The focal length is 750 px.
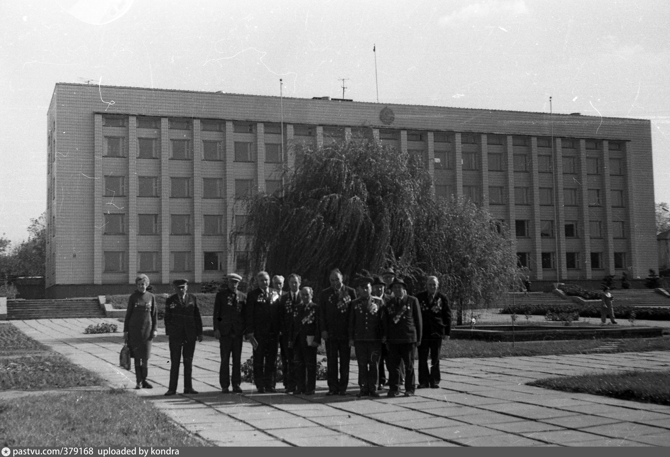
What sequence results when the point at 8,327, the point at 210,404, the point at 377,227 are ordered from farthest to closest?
the point at 8,327
the point at 377,227
the point at 210,404

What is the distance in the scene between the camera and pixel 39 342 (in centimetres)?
2106

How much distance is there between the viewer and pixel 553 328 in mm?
22703

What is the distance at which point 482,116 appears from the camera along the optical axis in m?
58.4

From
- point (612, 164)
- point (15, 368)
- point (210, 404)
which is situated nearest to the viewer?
point (210, 404)

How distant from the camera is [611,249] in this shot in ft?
201

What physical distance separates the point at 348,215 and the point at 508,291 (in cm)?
1376

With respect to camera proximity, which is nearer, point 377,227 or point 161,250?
point 377,227

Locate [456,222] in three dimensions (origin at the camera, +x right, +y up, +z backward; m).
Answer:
(4.18, 0.20, -25.83)

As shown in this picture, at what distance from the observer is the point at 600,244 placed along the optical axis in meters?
61.4

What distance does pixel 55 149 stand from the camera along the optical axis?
168 feet

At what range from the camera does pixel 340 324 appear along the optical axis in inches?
411

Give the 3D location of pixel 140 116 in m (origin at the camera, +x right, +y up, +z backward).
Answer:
(-13.36, 7.69, -51.56)

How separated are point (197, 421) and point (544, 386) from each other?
5112 millimetres

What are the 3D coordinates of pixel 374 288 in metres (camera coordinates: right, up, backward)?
(0.56, -0.84, -10.55)

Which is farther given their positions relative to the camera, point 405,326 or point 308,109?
point 308,109

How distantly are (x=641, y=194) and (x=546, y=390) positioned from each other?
57518 mm

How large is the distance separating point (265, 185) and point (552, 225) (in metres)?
23.5

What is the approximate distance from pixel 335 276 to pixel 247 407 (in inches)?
91.2

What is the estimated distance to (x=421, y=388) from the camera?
10.9 meters

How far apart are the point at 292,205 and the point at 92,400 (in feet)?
43.8

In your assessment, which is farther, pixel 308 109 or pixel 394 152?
pixel 308 109

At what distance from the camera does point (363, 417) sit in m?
8.41
